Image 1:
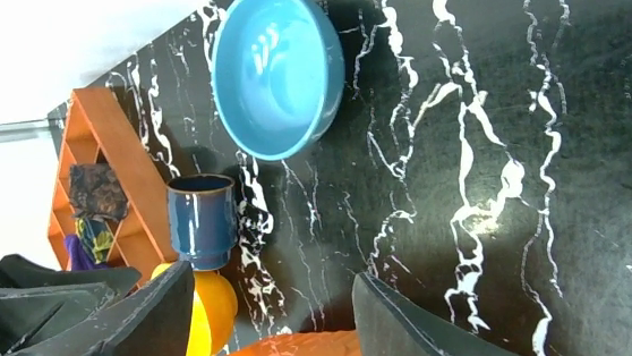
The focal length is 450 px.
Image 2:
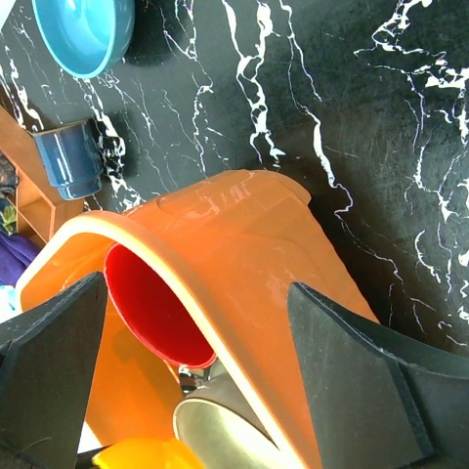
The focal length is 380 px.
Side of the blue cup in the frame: left.
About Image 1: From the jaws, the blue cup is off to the left as seen in the photo.
